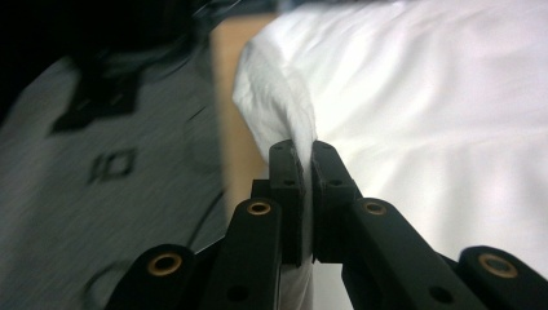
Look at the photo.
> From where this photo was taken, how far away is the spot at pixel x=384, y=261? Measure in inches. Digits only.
2
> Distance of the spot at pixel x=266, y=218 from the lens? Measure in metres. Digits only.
0.07
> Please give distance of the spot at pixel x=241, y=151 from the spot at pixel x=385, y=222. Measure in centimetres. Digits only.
21
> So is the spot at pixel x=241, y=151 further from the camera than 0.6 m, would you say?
no
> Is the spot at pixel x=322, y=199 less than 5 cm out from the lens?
no
